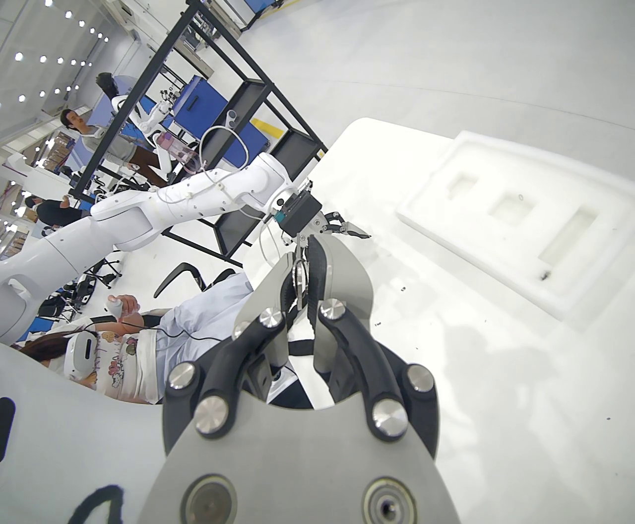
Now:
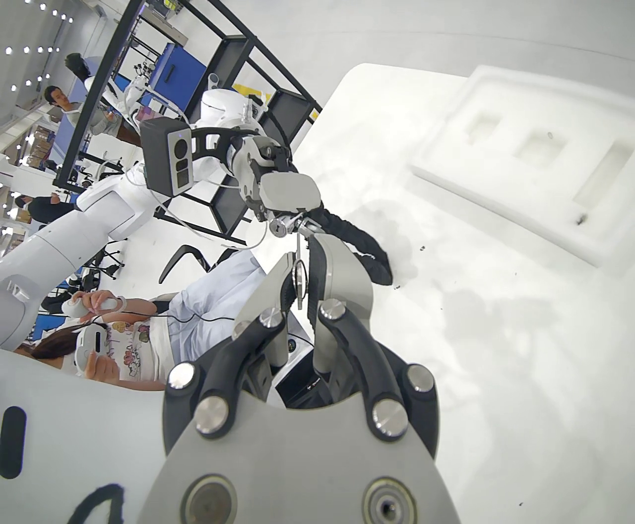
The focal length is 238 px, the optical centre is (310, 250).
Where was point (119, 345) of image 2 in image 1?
[106, 354]
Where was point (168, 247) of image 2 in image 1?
[168, 262]
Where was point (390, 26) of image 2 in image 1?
[397, 80]
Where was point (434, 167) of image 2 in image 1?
[417, 217]
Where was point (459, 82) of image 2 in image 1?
[446, 143]
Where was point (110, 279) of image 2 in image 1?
[105, 287]
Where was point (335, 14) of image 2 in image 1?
[349, 65]
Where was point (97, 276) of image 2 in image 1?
[92, 283]
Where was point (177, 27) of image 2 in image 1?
[205, 60]
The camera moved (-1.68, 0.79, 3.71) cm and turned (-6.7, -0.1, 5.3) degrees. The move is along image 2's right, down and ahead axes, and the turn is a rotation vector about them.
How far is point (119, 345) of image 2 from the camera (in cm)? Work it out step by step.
Match in image 1: (106, 354)
Lens distortion: too large to triangulate
Estimated depth ≈ 72.4 cm
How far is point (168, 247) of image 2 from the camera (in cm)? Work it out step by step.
Match in image 1: (168, 262)
Lens distortion: small
With the camera's turn undone = (168, 262) rotated by (6.7, 0.1, -5.3) degrees = (169, 247)
Disparity in x = 169 - 168 = 1 px, too small to triangulate
Estimated depth ≈ 280.3 cm
